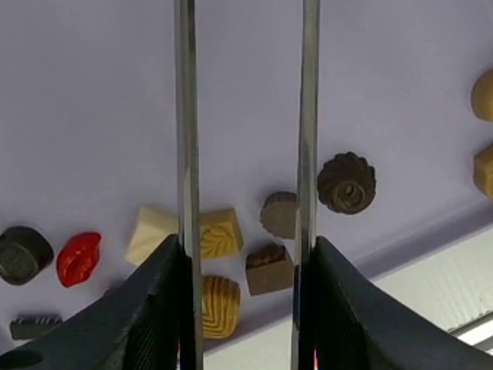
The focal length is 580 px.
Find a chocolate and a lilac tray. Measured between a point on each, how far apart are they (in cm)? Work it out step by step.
Chocolate: at (347, 182), depth ≈ 26.0 cm
Lilac tray: at (5, 85), depth ≈ 26.2 cm
Offset in the image plane ≈ 16.3 cm
Depth offset = 26.2 - 26.0 = 0.2 cm
Total distance = √(offset in the image plane² + depth offset²) = √(16.3² + 0.2²) = 16.3 cm
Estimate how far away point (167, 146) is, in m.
0.272
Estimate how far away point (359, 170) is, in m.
0.265
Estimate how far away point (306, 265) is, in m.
0.135
